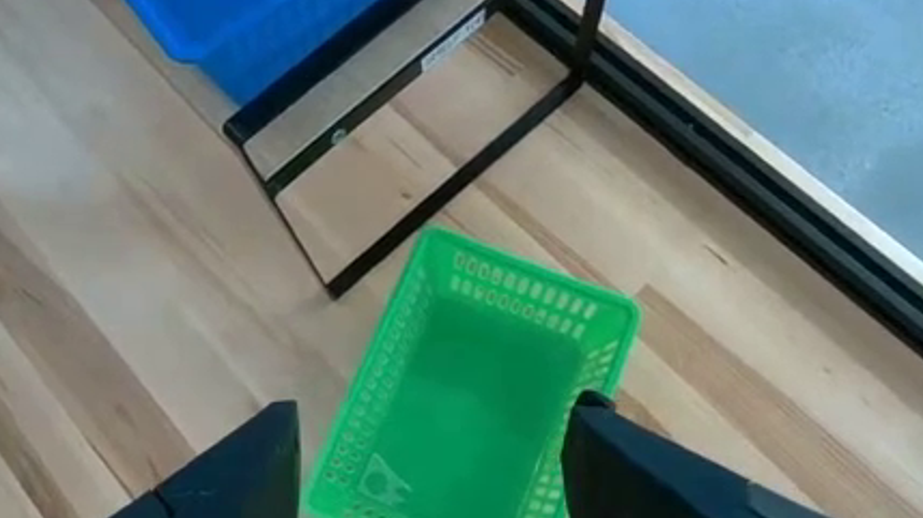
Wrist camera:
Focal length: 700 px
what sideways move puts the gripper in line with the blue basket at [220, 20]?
Left 5.8 cm.
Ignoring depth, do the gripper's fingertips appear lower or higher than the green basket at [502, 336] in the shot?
Lower.
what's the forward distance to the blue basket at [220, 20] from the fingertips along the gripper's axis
13.7 cm.
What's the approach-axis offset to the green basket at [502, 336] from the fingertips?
26.4 cm.
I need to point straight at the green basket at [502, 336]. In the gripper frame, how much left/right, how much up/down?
Right 6.2 cm, down 9.5 cm.
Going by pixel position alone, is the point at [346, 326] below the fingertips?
No.
